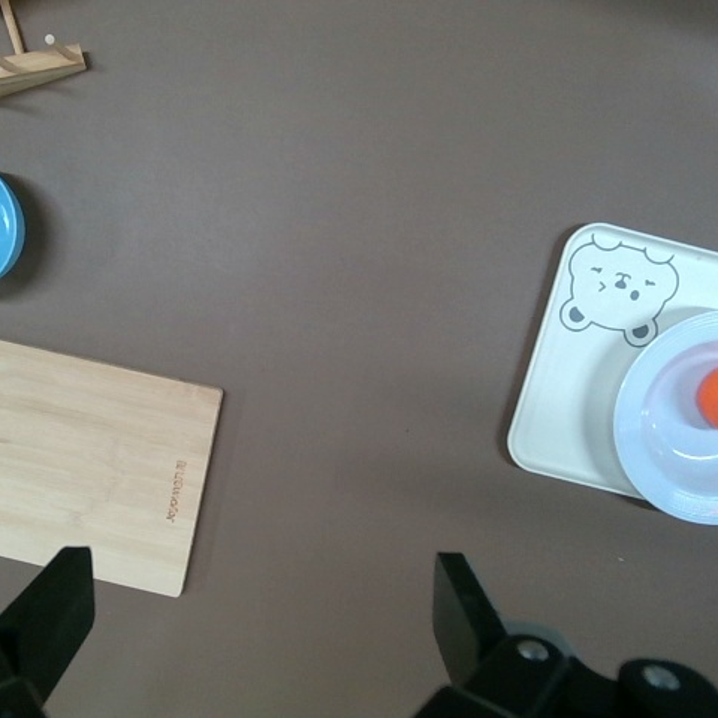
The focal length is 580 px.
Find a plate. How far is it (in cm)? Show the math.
Position in the image: (696, 471)
Endpoints: (694, 317), (694, 521)
Size in the image = 521 - 317 = 204 px
Physical size: about 21.3 cm
Depth = focal length * physical size / size in the image = 580 * 21.3 / 204 = 60.6 cm
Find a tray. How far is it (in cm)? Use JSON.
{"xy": [597, 328], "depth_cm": 60.0}
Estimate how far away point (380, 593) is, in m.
0.644
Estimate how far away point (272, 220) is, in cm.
60.1
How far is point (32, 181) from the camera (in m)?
0.605
